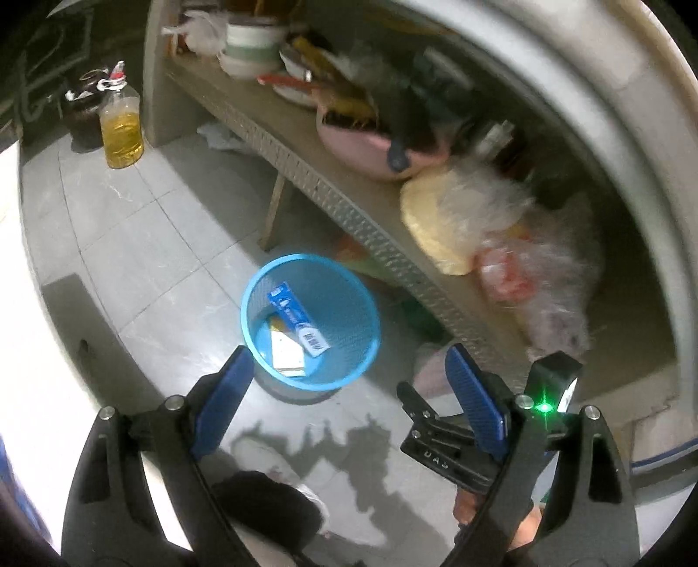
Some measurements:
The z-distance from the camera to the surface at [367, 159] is 40 cm.
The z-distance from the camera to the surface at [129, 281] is 51 cm.
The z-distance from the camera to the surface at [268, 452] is 45 cm.
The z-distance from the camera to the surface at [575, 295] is 28 cm.
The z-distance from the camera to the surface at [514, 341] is 41 cm.
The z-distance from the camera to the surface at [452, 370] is 10 cm.
